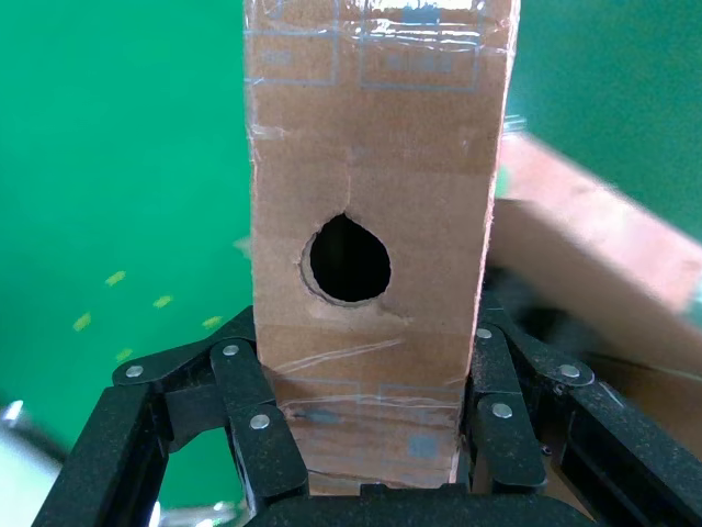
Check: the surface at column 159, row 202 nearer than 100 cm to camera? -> yep
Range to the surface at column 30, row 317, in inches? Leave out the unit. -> 21.5
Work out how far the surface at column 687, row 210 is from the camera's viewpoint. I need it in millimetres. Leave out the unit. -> 499
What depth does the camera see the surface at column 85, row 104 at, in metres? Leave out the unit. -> 0.533
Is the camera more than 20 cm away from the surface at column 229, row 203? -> yep
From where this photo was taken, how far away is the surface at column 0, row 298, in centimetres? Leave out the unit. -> 54.7
